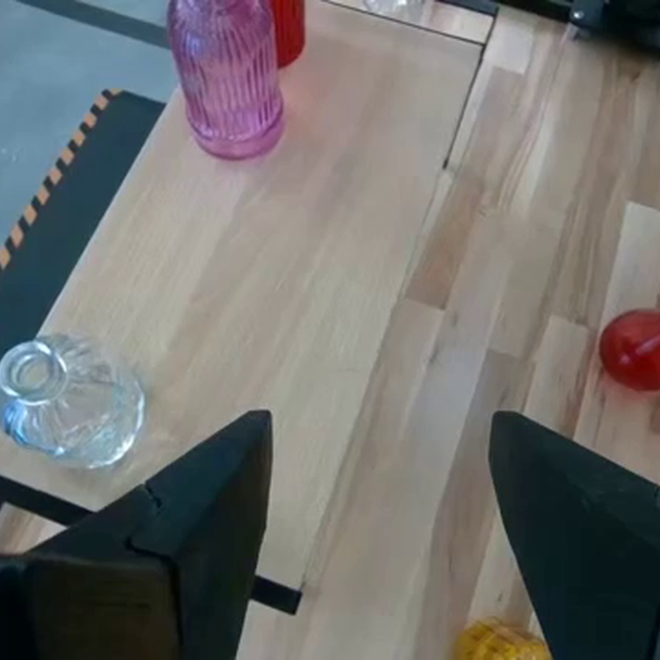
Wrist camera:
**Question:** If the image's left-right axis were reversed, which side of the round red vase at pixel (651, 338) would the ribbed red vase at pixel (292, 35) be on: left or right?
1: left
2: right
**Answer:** 2

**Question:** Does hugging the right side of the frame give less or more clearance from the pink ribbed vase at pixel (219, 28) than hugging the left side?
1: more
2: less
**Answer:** 1

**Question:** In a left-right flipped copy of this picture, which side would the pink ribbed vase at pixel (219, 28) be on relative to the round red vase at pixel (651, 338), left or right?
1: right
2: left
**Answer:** 1

